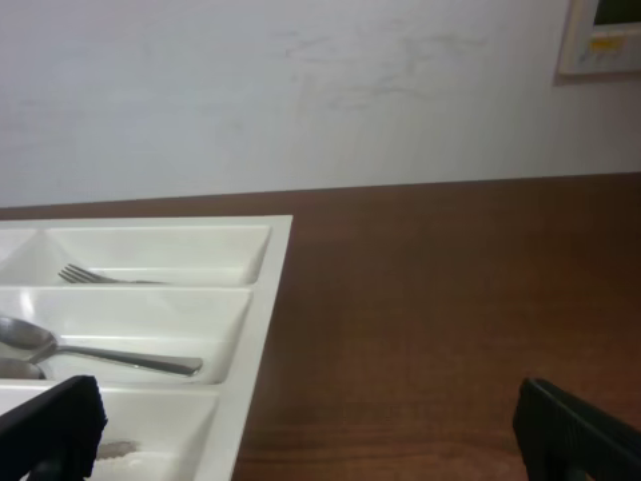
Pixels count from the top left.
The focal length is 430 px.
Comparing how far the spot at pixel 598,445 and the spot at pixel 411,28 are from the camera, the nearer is the spot at pixel 598,445.
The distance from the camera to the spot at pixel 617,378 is 316 millimetres.
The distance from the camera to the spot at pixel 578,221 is 518 millimetres.
